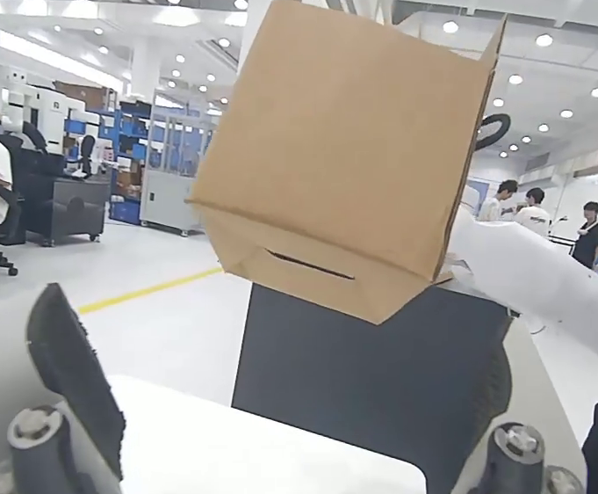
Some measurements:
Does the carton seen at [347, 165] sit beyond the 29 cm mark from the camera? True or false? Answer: false
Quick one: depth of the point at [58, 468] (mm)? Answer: 63
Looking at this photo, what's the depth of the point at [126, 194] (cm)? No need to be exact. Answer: 653
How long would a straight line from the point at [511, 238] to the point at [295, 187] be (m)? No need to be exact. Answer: 0.38
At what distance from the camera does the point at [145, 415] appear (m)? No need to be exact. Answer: 0.66
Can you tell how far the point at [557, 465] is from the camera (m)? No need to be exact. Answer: 0.08
